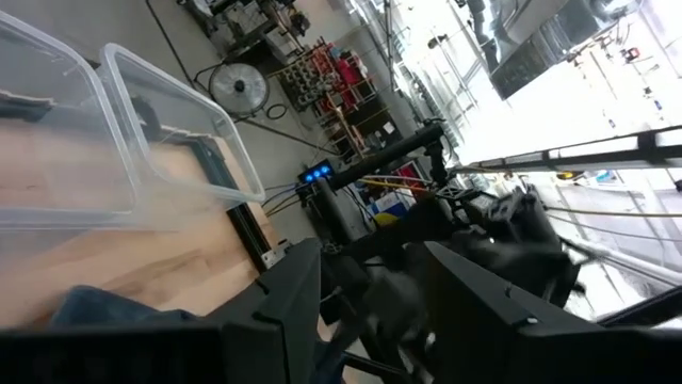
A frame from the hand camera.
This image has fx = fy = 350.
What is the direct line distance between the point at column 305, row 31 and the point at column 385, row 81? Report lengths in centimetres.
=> 131.9 centimetres
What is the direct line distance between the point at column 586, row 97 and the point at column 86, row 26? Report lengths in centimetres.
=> 383.8 centimetres
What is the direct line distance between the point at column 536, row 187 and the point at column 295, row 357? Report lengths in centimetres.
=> 537.5 centimetres
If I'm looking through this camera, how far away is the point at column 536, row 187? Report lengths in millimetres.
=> 4735 millimetres
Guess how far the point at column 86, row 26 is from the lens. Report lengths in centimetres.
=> 212.1 centimetres
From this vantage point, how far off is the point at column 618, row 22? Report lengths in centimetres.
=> 253.5 centimetres
